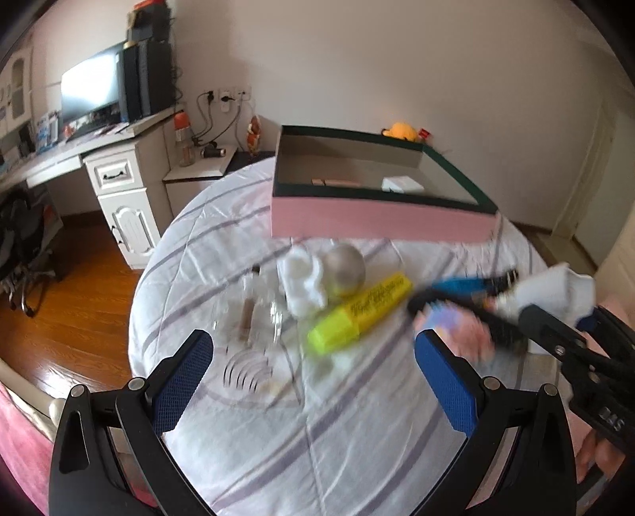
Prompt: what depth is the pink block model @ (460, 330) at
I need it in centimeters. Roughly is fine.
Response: 14

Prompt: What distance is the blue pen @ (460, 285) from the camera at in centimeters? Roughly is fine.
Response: 20

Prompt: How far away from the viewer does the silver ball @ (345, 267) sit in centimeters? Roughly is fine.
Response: 17

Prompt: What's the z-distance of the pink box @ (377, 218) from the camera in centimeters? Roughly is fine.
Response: 24

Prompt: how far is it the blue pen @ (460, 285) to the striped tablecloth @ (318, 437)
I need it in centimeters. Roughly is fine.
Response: 18

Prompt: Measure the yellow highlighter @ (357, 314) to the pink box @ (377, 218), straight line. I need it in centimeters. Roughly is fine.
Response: 11

